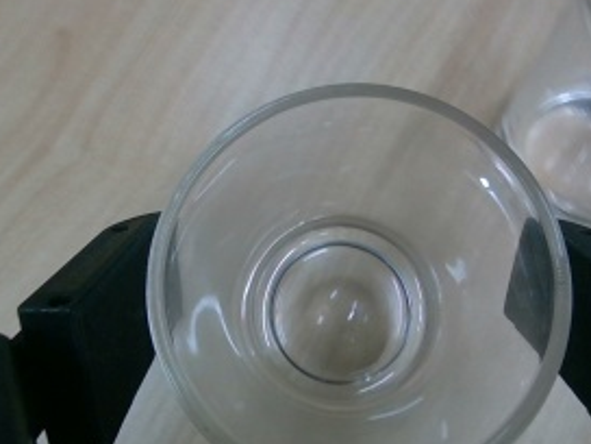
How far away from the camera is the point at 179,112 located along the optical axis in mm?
209

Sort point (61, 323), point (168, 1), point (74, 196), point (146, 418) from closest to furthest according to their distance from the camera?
point (61, 323) → point (146, 418) → point (74, 196) → point (168, 1)

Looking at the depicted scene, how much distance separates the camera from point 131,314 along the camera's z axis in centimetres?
8.4

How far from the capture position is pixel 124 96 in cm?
21.3

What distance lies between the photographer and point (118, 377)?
7.9cm

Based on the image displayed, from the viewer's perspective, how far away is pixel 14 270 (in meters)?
0.196

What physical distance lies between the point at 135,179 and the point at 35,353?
14.2cm

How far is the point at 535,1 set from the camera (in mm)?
209

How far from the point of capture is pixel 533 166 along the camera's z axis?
0.612ft

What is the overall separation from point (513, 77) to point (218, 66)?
0.129 m

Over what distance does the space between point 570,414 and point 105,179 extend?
0.665ft

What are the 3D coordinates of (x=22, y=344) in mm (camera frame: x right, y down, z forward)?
(-40, 18, 69)

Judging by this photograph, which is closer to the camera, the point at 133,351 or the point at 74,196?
the point at 133,351

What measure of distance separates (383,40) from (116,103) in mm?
123

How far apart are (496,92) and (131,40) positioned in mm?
166

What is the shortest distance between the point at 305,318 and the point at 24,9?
0.204m

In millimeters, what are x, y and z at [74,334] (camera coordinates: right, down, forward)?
(-32, 16, 68)

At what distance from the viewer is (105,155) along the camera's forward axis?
0.206m

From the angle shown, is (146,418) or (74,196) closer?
(146,418)

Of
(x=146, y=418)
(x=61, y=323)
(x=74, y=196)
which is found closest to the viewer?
(x=61, y=323)

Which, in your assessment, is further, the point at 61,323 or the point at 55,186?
the point at 55,186

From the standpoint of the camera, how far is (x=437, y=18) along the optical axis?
21.0 cm

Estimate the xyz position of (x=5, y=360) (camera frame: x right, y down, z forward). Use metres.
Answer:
(-0.039, 0.019, 0.064)
